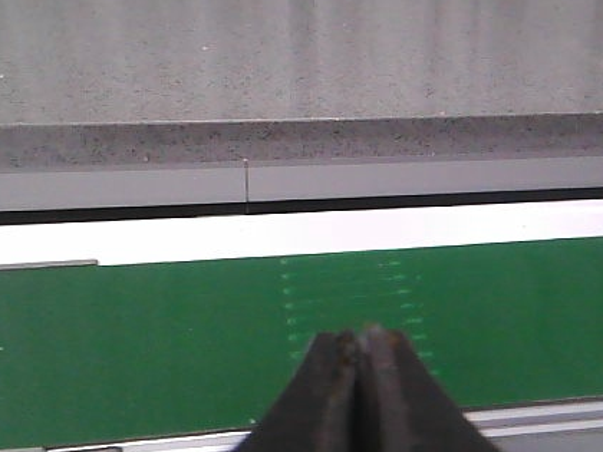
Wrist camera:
Query: point 270,306 further from lens than point 553,197
Result: no
Query: Quick one: depth of point 214,266? Report lengths in centimeters.
Result: about 47.4 cm
Query: Distance of point 270,306 relative to point 211,335? Report lengths in centimeters.
Result: about 4.2 cm
Query: Point 142,333 is less than 80 cm from camera, true?
Result: yes
Query: Taking point 211,335 as the closer one, how much farther is point 292,108? Report lengths in centimeters.
Result: about 21.2 cm
